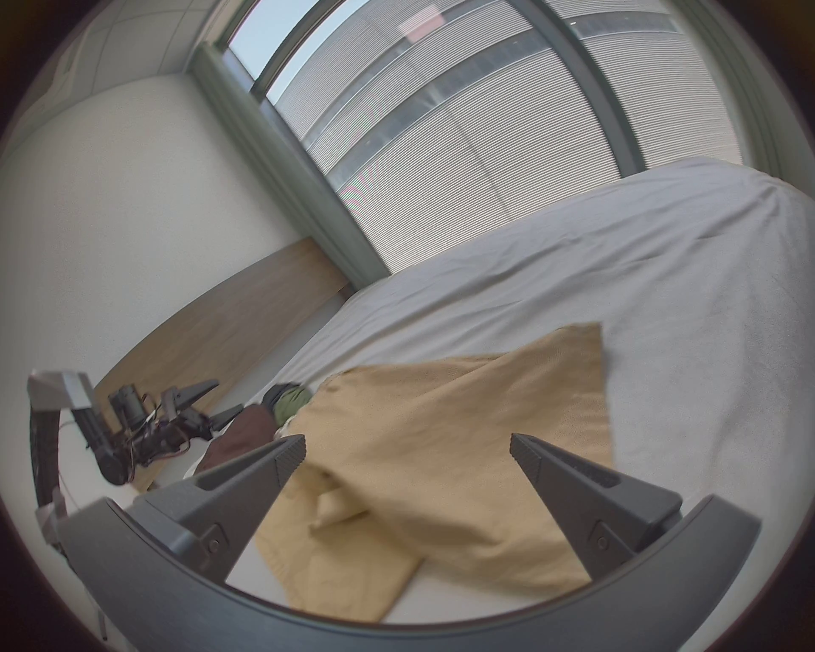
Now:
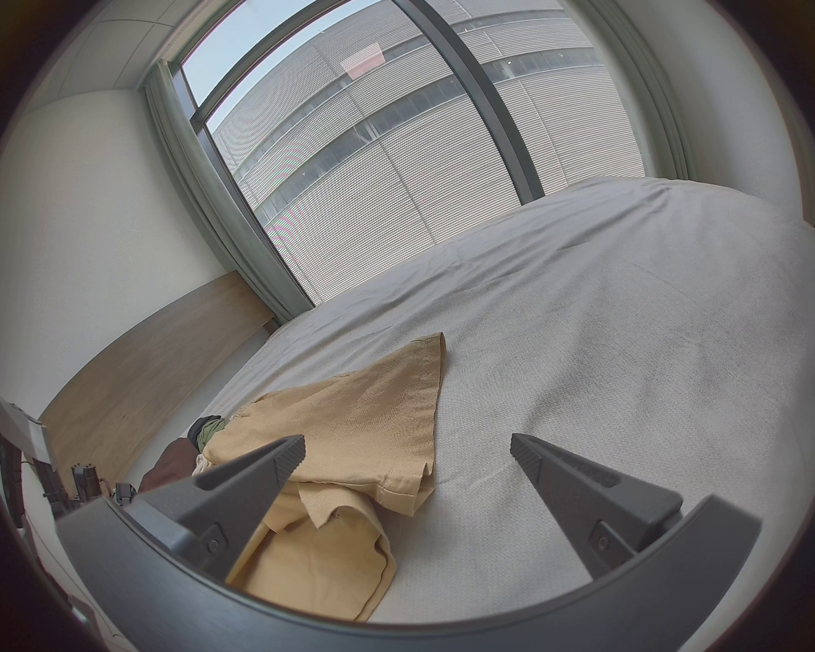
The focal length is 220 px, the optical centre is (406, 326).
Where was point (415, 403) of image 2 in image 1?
[579, 410]
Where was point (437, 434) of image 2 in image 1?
[615, 453]
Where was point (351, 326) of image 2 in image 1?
[450, 298]
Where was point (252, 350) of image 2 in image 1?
[326, 315]
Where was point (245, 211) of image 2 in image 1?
[317, 177]
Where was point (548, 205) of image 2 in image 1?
[659, 181]
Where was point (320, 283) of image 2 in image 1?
[392, 250]
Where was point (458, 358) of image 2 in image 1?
[618, 357]
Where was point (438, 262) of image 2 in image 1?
[543, 232]
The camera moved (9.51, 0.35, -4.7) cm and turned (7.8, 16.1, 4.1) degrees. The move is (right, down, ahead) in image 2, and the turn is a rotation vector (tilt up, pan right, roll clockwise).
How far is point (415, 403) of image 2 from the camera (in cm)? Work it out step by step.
Match in image 1: (579, 410)
Lens distortion: too large to triangulate
Depth ≈ 21.5 cm
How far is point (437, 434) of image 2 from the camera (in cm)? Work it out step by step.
Match in image 1: (615, 453)
Lens distortion: too large to triangulate
Depth ≈ 17.6 cm
